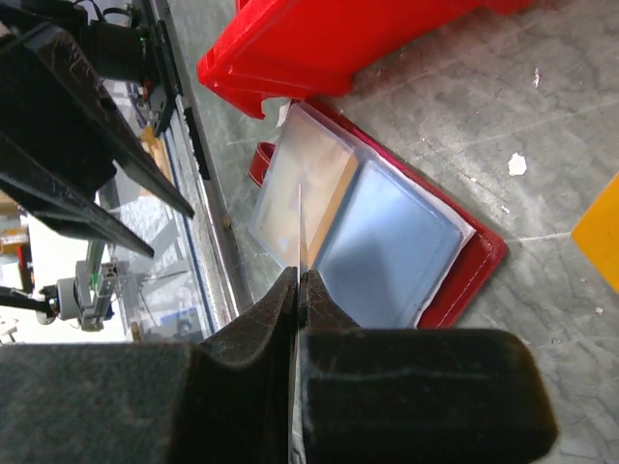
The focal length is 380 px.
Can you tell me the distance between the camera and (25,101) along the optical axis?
20.6 cm

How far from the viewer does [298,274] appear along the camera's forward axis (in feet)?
0.450

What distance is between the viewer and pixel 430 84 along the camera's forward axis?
16.4 centimetres

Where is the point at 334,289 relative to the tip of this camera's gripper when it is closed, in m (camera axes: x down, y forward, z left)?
(0.016, 0.059, -0.013)

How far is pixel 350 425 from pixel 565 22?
5.82 inches

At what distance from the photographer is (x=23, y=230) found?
8.211 feet

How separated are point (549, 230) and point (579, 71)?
0.172 feet

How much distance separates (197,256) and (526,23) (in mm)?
346

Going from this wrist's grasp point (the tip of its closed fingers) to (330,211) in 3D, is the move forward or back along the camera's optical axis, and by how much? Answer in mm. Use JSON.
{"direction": "forward", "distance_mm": 56}

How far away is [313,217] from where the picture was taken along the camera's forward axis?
0.703 feet

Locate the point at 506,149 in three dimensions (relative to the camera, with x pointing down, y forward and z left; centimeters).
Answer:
(-3.0, 14.1, -7.1)

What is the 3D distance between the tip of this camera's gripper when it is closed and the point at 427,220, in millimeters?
54

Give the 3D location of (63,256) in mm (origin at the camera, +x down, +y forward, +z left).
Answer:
(126, 1728, 1163)

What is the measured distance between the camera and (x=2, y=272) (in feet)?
7.821

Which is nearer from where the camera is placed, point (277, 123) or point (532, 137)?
point (532, 137)

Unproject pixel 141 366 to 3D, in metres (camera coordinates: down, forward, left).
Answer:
(0.012, 0.033, 0.015)

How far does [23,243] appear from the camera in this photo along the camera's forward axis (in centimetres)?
244.0

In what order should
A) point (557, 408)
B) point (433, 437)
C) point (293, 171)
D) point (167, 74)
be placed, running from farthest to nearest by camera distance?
point (167, 74)
point (293, 171)
point (557, 408)
point (433, 437)

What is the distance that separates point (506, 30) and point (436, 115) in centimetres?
3.9

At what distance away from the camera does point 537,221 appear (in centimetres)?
13.4

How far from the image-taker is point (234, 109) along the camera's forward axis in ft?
1.024

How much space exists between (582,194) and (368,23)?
98 millimetres

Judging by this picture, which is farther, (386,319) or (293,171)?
(293,171)

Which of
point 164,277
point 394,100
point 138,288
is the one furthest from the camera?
point 138,288

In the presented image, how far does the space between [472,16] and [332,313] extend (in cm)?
13.0

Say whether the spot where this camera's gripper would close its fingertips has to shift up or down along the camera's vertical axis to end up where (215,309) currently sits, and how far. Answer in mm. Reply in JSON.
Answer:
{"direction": "down", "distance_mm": 61}

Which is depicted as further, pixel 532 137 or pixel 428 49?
pixel 428 49
